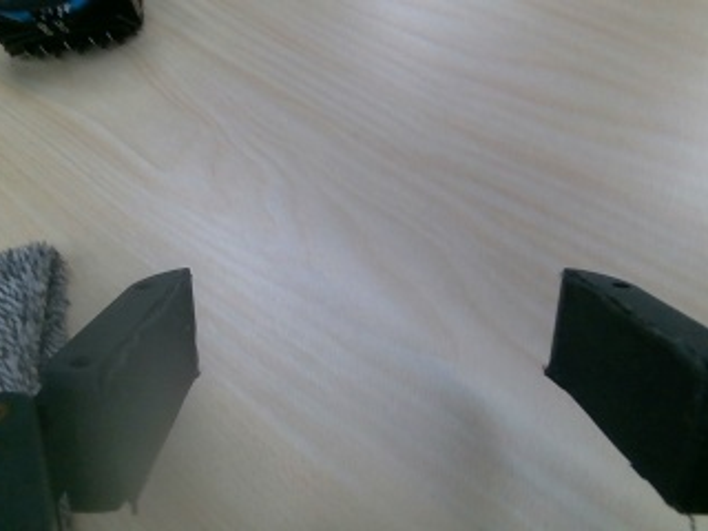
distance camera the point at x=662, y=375 Maybe 7.3 cm.
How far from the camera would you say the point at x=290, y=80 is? It's 20.6 cm away.
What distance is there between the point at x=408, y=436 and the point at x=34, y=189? Straight line: 16.6 cm.
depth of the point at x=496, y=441 Approximately 13.6 cm.
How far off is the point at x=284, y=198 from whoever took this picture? I'd estimate 17.6 cm.
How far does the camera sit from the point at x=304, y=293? Around 15.8 cm.
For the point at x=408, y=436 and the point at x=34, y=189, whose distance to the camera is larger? The point at x=34, y=189, it's more distant.
